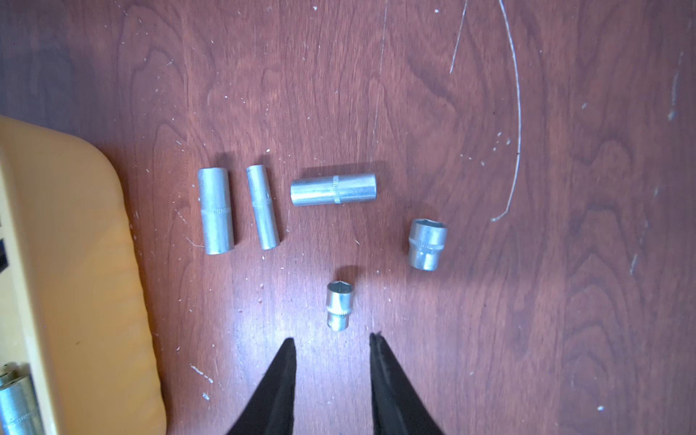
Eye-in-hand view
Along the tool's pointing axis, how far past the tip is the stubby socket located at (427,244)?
Around 4.3 centimeters to go.

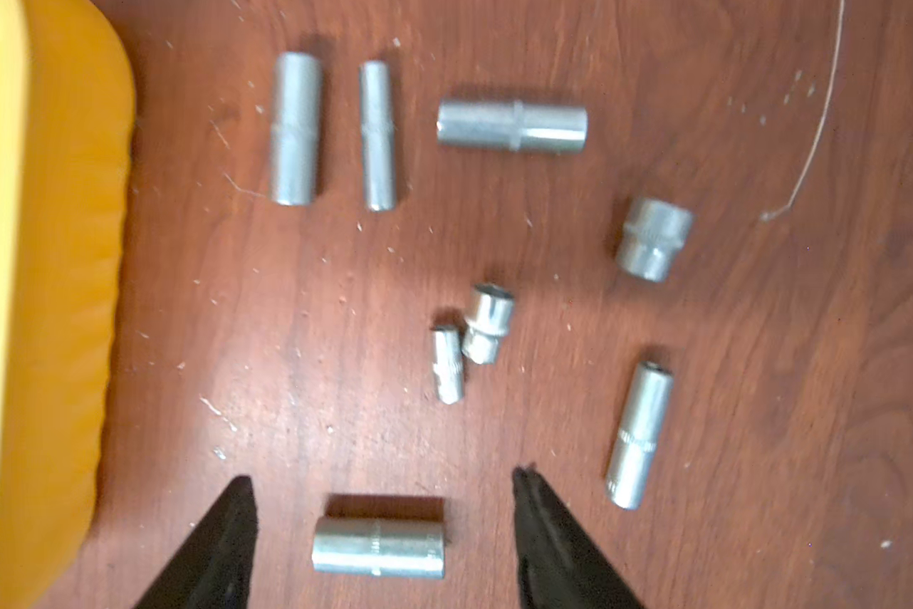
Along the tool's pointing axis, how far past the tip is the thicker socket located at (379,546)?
Around 4.3 centimeters to go.

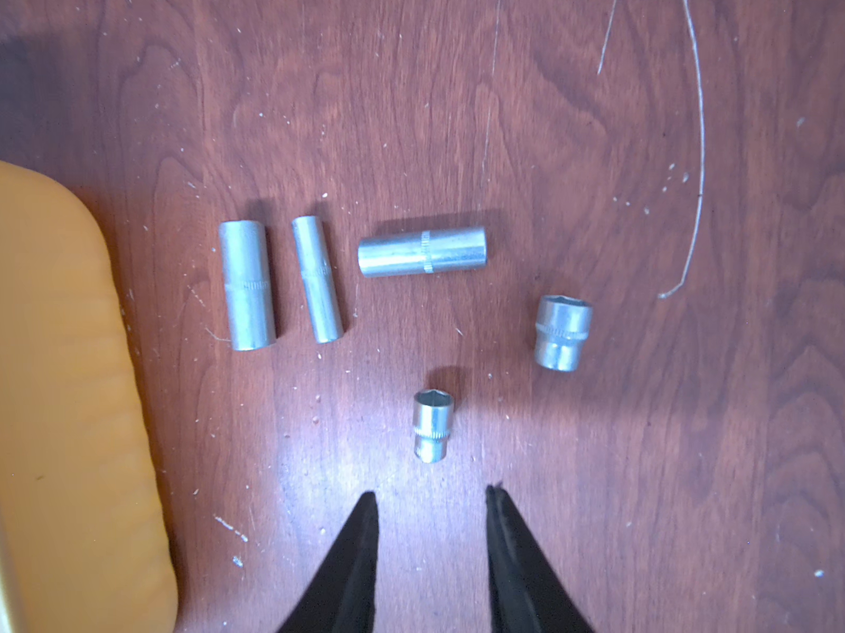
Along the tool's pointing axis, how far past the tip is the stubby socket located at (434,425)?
Around 3.7 centimeters to go.

